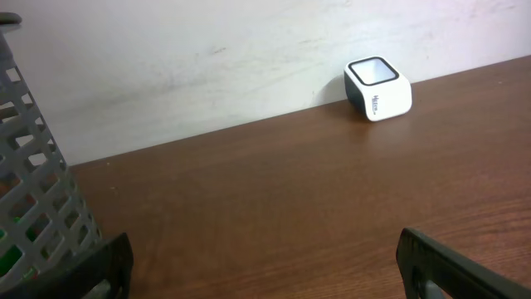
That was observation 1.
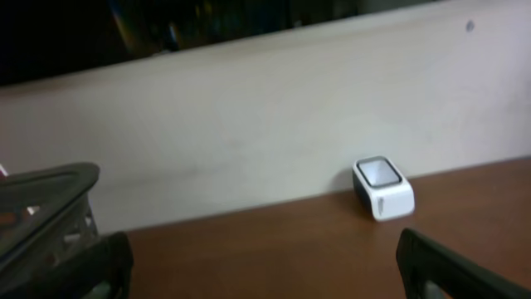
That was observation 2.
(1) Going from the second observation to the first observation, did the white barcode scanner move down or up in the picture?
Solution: Up.
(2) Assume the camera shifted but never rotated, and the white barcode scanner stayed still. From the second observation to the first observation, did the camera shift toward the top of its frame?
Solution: No.
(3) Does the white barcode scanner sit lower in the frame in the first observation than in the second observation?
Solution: No.
